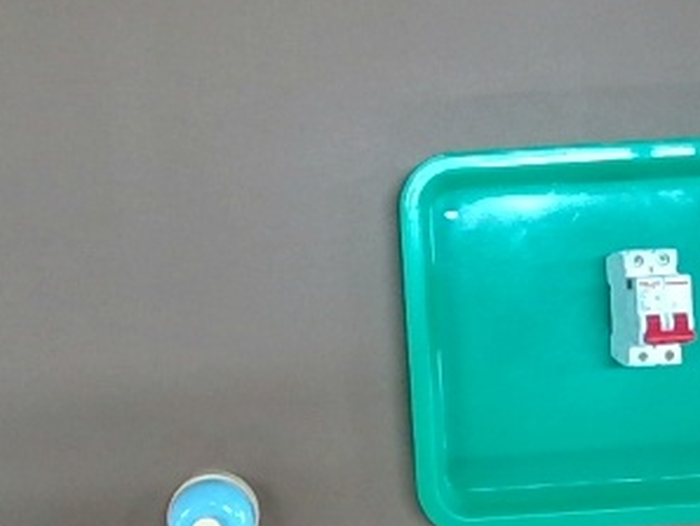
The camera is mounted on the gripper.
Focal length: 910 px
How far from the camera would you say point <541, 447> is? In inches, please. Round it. 26 inches, roughly.
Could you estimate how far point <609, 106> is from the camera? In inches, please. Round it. Point <609, 106> sits about 25 inches away.
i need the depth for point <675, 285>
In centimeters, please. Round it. Point <675, 285> sits about 58 centimeters away.
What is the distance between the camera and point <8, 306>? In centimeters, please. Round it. About 65 centimeters.
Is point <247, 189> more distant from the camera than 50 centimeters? yes
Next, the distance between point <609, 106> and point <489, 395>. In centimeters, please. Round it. About 22 centimeters.
